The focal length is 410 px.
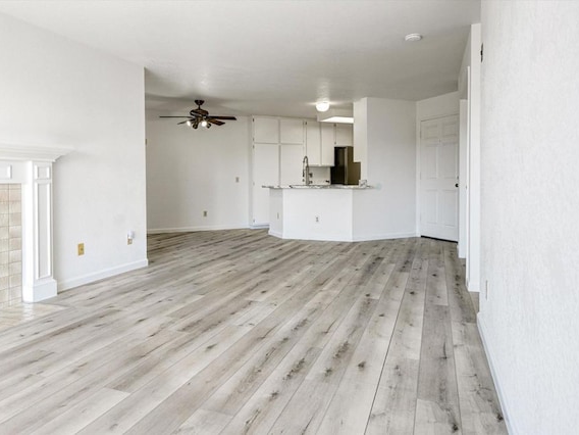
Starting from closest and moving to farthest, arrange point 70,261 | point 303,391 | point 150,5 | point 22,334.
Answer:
point 303,391, point 22,334, point 150,5, point 70,261

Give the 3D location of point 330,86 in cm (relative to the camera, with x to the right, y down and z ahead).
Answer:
(59, -187, 587)

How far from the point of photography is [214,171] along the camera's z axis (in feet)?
28.1

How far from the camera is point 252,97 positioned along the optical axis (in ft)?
21.8

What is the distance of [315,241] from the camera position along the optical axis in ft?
22.3

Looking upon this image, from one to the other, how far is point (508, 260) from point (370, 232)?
5258 mm

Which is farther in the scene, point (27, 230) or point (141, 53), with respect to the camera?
point (141, 53)

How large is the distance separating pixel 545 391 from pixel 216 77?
508 centimetres

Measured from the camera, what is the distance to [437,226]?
674 cm

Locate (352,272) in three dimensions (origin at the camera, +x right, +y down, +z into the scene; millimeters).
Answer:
(675, 587, 4412)

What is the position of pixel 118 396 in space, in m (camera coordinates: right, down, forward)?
(-0.77, 0.80, 1.84)

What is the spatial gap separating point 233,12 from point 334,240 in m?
4.20

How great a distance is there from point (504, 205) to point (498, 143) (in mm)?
348

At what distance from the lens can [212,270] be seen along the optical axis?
457 cm

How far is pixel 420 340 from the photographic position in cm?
248

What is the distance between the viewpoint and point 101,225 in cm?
425

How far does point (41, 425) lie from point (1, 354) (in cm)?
97

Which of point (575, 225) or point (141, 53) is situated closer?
point (575, 225)

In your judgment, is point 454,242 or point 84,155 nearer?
point 84,155

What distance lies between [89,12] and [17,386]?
2.77 metres

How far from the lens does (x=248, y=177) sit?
880 centimetres

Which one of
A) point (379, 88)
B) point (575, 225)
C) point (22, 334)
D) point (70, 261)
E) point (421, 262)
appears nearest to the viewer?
point (575, 225)

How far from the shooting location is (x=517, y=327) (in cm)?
142
